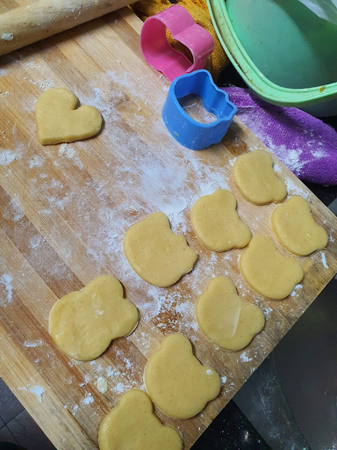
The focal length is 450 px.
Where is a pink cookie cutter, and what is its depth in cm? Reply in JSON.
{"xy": [180, 33], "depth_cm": 38.2}
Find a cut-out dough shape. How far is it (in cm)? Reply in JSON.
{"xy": [91, 319], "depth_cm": 34.4}
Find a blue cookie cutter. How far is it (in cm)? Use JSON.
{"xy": [210, 103], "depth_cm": 39.9}
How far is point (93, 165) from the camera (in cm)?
38.2
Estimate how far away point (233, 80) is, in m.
0.485
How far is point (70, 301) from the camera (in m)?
0.345
